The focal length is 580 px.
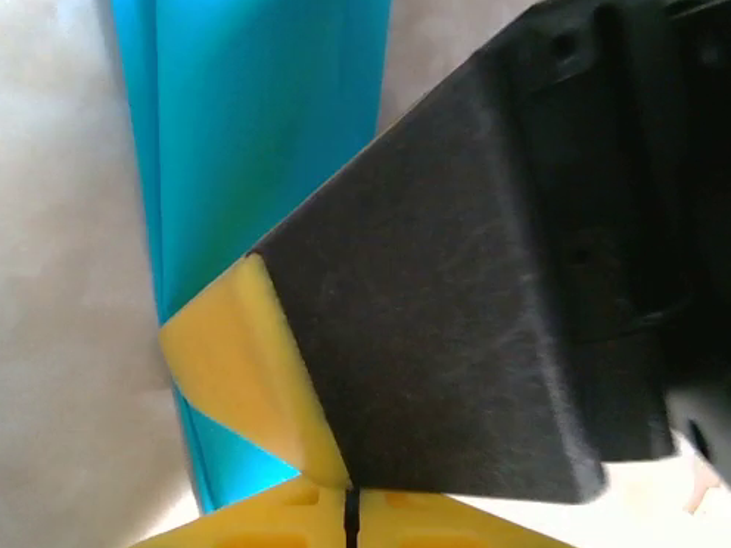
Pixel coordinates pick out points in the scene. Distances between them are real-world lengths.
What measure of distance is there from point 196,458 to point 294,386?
4.3cm

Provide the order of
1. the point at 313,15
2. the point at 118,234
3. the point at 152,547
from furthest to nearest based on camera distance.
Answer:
the point at 313,15
the point at 118,234
the point at 152,547

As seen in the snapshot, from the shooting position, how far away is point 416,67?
144 millimetres

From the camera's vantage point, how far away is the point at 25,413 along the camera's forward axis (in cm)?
9.0

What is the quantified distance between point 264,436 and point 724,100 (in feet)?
0.243

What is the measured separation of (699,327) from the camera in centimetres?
7.5

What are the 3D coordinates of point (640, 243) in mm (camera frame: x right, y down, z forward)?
(34, -4, 72)

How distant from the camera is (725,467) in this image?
78 millimetres

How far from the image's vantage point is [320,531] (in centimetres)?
6.9

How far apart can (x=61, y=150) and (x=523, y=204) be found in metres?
0.075

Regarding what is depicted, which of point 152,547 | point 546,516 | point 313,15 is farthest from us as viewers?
point 546,516

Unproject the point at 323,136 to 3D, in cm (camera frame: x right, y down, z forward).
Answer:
(-0.9, -3.0, 12.8)

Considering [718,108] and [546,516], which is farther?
[546,516]

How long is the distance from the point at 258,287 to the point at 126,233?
1.60 inches

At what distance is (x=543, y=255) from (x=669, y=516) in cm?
20.6

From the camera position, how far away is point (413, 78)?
143 mm

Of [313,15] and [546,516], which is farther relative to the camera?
[546,516]

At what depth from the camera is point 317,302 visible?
7.3 cm

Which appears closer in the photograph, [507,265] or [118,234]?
[507,265]

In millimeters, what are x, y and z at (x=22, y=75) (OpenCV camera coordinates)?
(-55, -32, 91)

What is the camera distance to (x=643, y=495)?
211 millimetres

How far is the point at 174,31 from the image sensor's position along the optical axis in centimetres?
10.7

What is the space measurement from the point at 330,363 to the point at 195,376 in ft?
0.108
